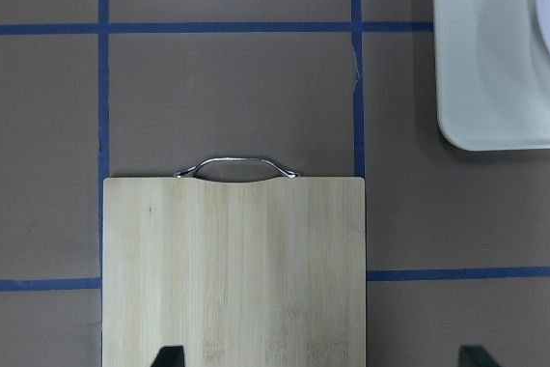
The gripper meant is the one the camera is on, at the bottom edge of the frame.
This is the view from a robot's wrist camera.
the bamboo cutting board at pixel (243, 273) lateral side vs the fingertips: Left.
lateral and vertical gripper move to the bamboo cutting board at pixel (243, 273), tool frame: Left: 5.1 cm, then down: 4.1 cm.
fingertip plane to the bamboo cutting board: 25.1 cm.
